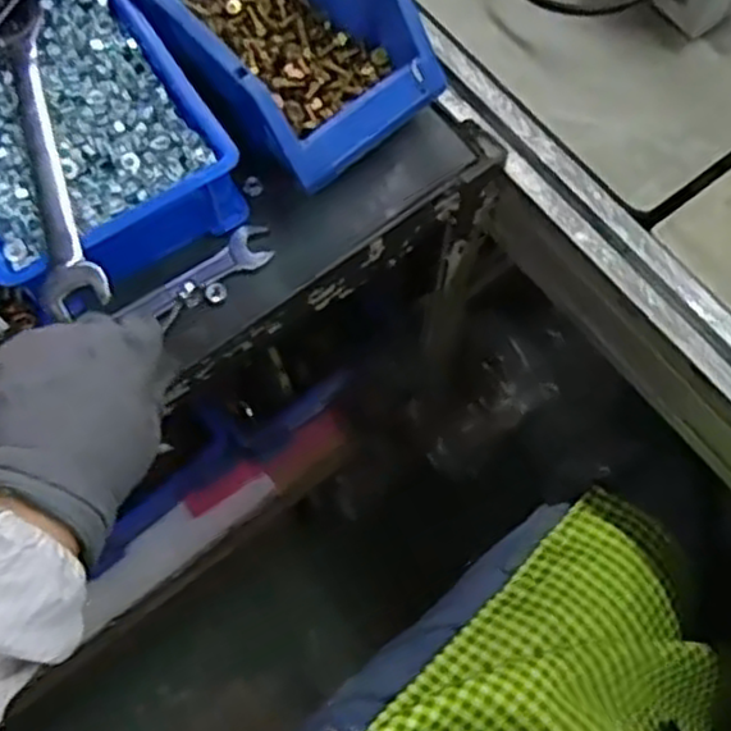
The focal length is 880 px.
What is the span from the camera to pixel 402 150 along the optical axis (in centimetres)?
54.6

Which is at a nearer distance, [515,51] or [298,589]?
[515,51]

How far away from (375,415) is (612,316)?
432 millimetres

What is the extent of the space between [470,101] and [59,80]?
0.255 meters

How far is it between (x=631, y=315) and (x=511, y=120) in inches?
5.89

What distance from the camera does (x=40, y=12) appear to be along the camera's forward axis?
53.2 centimetres

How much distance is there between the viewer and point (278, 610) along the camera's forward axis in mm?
1112

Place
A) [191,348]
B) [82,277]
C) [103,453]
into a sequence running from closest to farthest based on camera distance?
[103,453], [82,277], [191,348]

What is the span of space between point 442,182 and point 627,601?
0.309 m

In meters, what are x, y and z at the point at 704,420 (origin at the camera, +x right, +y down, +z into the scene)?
(0.206, 0.034, 0.540)

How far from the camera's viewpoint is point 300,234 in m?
0.529

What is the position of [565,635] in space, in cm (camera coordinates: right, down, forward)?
(12.9, 17.5, 56.8)

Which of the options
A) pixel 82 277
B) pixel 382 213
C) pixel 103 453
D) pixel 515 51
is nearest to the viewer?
pixel 103 453

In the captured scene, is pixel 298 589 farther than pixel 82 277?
Yes

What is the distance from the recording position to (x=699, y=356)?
20.38 inches

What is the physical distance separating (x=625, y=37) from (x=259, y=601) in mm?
785

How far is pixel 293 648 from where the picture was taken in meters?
1.109

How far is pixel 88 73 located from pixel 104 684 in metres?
0.799

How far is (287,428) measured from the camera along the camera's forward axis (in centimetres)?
86.9

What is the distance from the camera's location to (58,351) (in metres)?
0.407

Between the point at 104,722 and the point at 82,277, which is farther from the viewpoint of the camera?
the point at 104,722

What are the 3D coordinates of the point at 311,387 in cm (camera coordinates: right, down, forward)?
(-5.4, 2.2, 88.1)

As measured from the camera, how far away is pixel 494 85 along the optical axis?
586 mm
